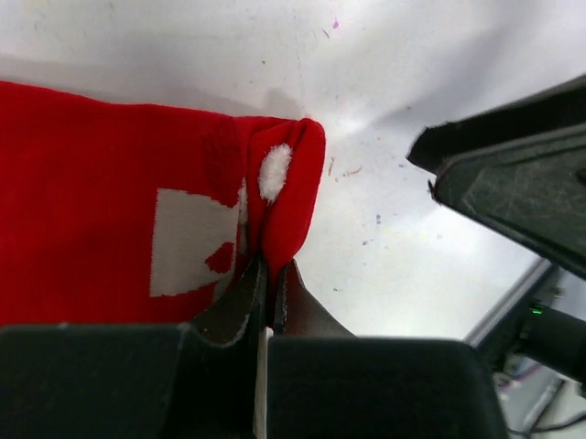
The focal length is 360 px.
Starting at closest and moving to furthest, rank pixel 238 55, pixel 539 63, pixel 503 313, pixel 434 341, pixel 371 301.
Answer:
pixel 434 341 < pixel 238 55 < pixel 371 301 < pixel 539 63 < pixel 503 313

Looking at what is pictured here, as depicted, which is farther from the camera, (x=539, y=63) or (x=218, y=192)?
(x=539, y=63)

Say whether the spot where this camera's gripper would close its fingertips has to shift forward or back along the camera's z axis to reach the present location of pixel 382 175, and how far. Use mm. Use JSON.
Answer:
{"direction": "forward", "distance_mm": 48}

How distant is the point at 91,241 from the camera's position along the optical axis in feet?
0.358

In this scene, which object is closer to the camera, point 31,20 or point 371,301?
point 31,20

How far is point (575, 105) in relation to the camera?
0.415ft

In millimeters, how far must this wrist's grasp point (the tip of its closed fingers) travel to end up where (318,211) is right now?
39

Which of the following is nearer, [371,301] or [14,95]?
[14,95]

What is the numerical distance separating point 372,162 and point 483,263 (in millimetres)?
198

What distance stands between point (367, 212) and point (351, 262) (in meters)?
0.029

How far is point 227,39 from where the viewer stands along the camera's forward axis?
4.89 inches

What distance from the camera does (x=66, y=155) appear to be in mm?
102

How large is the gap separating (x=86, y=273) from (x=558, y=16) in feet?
1.223

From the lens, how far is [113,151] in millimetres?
106

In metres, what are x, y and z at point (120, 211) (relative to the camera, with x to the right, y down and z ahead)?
(-0.053, -0.003, 0.110)

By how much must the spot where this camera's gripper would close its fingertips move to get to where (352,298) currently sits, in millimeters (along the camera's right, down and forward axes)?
(41, 27, 61)

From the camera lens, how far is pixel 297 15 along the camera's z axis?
0.138m

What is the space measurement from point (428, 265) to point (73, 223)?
0.740 feet

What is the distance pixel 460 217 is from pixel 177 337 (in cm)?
27.1

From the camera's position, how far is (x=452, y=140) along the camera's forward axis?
0.451ft

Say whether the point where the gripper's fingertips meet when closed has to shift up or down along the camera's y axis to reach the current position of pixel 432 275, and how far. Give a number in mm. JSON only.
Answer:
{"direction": "down", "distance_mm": 22}

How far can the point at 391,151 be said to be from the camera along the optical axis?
0.197m

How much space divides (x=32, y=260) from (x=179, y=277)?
0.043 metres

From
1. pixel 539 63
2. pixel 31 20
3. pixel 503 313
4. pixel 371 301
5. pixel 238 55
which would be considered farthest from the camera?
pixel 503 313

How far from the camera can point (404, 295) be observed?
24.7cm

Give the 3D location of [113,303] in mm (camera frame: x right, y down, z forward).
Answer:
(-57, 26, 115)

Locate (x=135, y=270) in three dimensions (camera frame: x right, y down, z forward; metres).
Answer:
(-0.051, 0.016, 0.116)
